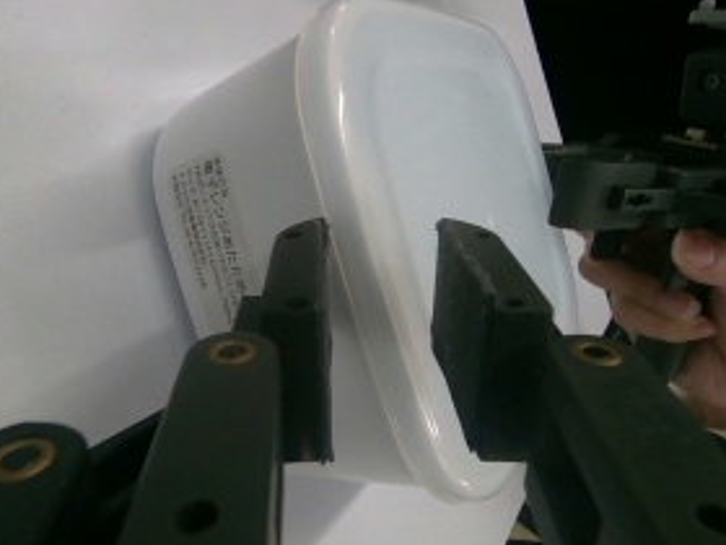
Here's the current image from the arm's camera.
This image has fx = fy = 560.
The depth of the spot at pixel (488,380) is 7.7 cm.
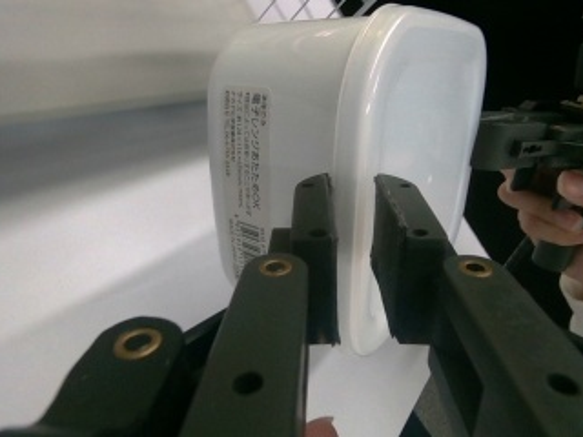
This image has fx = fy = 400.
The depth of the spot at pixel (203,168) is 29.9 cm.
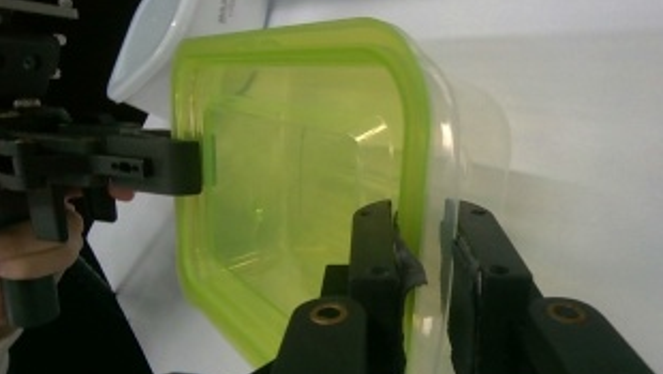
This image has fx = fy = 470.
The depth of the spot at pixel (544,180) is 15.0 cm.
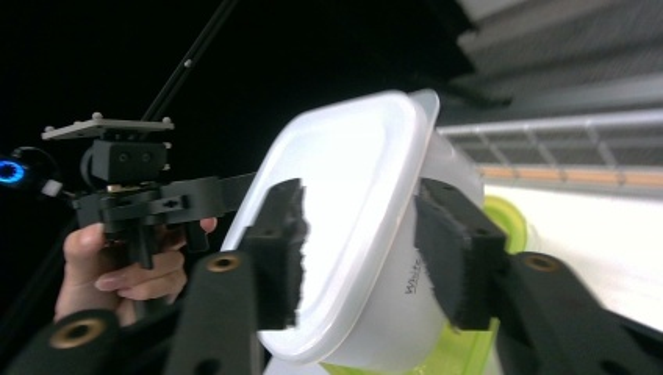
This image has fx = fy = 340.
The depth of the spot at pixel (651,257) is 14.6 cm.
